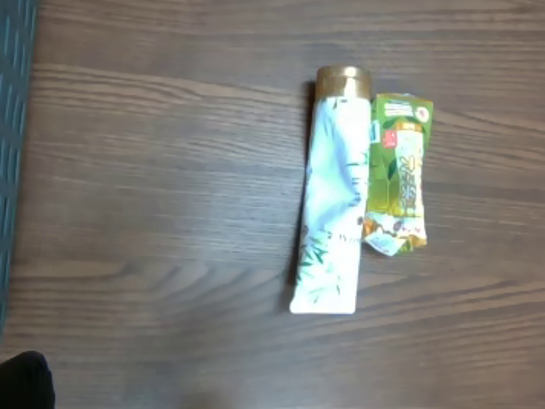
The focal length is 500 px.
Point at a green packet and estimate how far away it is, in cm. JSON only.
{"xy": [400, 111], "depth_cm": 43.2}
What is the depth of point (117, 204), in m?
0.418
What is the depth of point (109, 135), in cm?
42.0
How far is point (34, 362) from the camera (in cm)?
9.0
